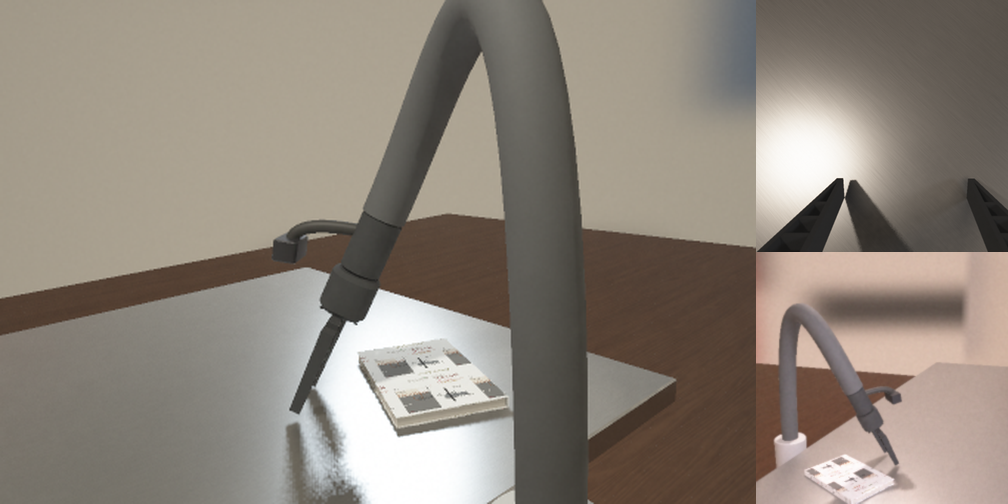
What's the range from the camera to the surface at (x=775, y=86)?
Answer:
~7.1 inches.
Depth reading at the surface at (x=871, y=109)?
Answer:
~6.7 inches.
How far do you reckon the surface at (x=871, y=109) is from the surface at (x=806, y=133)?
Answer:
~1.7 inches.
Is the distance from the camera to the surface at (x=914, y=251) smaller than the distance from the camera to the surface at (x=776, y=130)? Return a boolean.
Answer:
True
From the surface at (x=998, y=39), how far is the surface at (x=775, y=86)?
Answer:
~5.7 inches.
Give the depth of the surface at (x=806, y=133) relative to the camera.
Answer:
~6.8 inches.
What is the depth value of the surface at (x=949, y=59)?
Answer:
~6.7 inches.
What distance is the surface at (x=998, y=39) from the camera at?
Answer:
~6.6 inches.
